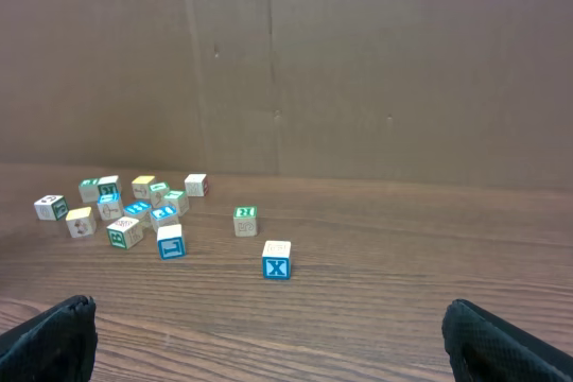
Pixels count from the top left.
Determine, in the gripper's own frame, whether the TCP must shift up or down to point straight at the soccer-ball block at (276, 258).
Down.
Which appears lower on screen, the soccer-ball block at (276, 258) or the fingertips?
The fingertips.
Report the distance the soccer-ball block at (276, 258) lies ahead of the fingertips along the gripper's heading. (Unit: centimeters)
23.9 cm.
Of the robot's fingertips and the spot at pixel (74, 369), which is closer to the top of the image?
The robot's fingertips.
